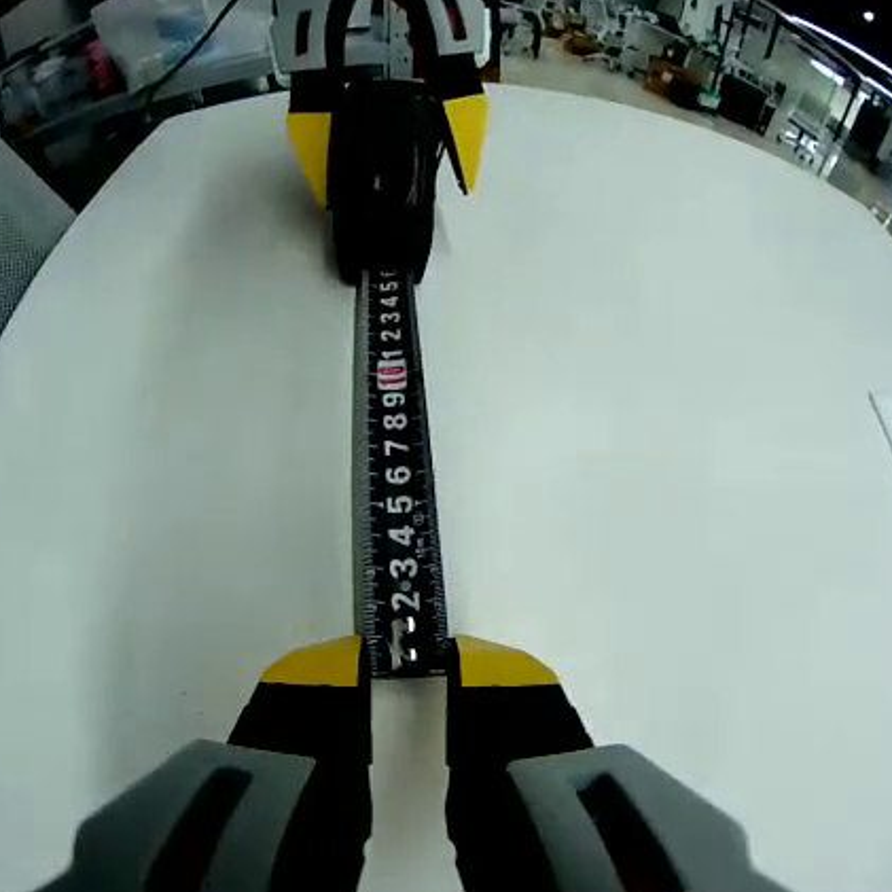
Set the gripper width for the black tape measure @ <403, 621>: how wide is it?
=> 2.2 cm
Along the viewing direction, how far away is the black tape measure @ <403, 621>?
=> 11.7 cm
